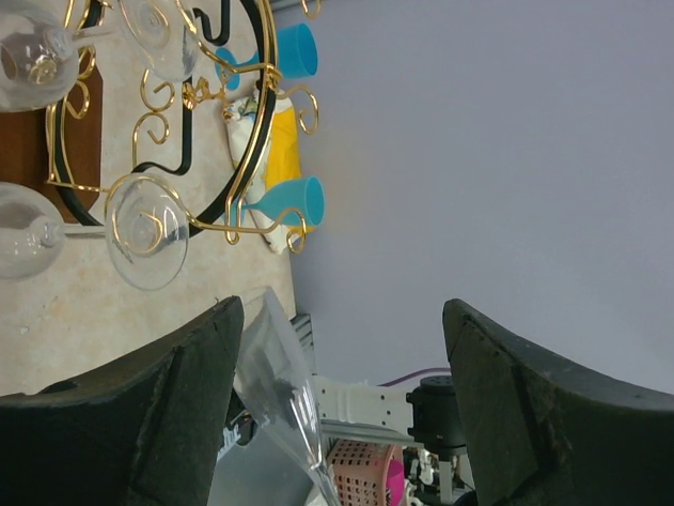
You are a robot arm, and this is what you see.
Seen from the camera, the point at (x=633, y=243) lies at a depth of seventy-seven centimetres.
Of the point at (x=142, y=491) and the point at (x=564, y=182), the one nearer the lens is the point at (x=142, y=491).
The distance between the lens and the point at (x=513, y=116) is eighty-one centimetres.
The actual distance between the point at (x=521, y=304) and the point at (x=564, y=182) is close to twenty-six centimetres.
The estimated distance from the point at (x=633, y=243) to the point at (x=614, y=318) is fifteen centimetres.
